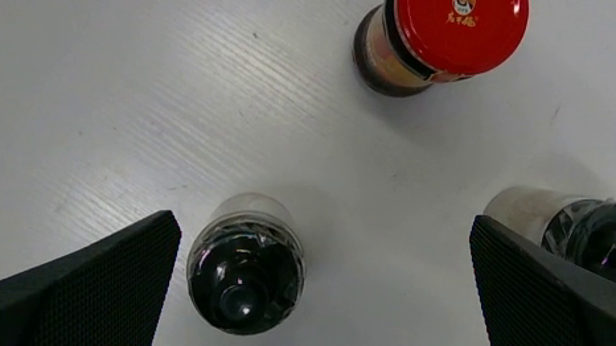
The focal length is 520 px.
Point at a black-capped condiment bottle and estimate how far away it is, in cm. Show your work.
Pixel: (245, 259)
Endpoints: (188, 264), (303, 264)
Apparent span = 303 − 188 = 115 px
Actual span ≈ 5.7 cm
Depth = focal length × actual span ÷ apparent span = 520 × 5.7 ÷ 115 = 25.8 cm
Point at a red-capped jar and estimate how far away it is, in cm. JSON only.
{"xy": [451, 19], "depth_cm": 24.2}
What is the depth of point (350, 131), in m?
0.37
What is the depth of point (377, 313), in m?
0.38
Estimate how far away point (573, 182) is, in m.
0.40
